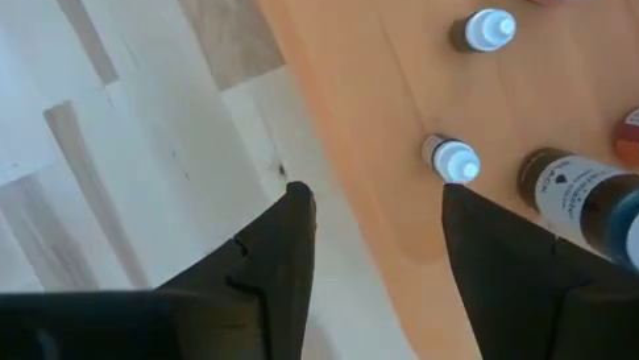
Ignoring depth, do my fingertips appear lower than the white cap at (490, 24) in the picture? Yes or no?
Yes
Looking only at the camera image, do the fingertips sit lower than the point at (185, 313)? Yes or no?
No
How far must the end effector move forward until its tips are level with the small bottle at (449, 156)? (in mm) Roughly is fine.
74
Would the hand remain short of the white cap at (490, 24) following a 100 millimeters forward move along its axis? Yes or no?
No
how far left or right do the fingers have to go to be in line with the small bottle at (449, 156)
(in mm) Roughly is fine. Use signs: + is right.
37
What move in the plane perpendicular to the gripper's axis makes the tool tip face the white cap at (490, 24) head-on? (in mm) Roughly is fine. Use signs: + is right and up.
(53, 33)
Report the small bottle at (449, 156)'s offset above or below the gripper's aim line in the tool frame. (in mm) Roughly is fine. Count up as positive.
-22
